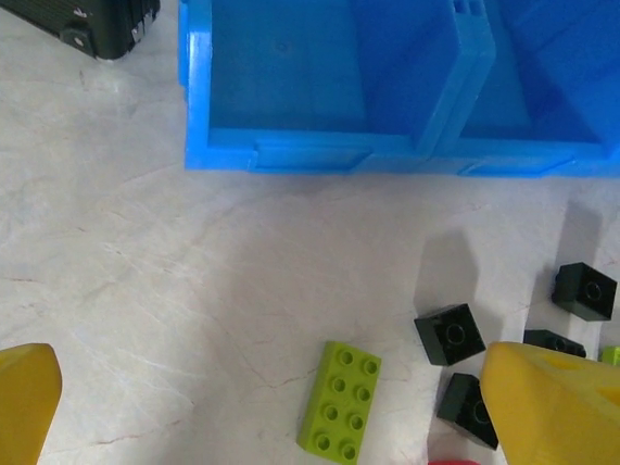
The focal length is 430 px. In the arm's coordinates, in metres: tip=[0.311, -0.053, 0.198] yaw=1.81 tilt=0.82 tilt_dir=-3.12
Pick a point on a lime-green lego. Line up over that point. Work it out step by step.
Lime-green lego: pixel (338, 396)
Going straight down, the gripper lands at: (204, 362)
Gap right in the image ~ 0.077 m
Gap up in the image ~ -0.019 m
Image right, in the arm's axes = (cos(yaw), sin(yaw)) = (cos(1.81), sin(1.81)) = (-0.237, 0.972)
Image up, in the arm's axes = (-sin(yaw), cos(yaw)) = (-0.972, -0.237)
Move = gap right * image right + gap up * image up = 0.077 * (-0.237, 0.972) + (-0.019) * (-0.972, -0.237) = (0.000, 0.079) m
New position = tip + move = (0.311, -0.053) + (0.000, 0.079) = (0.311, 0.026) m
Length of the move = sqrt(0.000**2 + 0.079**2) = 0.079 m
Lined up before the move (within 0.02 m)? 0.079 >= 0.02, so no
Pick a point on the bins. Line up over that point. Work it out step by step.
Bins: pixel (289, 52)
Going straight down, the gripper lands at: (204, 362)
Gap right in the image ~ 0.056 m
Gap up in the image ~ 0.226 m
Image right, in the arm's axes = (cos(yaw), sin(yaw)) = (cos(1.81), sin(1.81)) = (-0.237, 0.972)
Image up, in the arm's axes = (-sin(yaw), cos(yaw)) = (-0.972, -0.237)
Move = gap right * image right + gap up * image up = 0.056 * (-0.237, 0.972) + 0.226 * (-0.972, -0.237) = (-0.233, 0.001) m
New position = tip + move = (0.311, -0.053) + (-0.233, 0.001) = (0.078, -0.052) m
Length of the move = sqrt((-0.233)**2 + 0.001**2) = 0.233 m
Lined up before the move (within 0.02 m)? 0.233 >= 0.02, so no
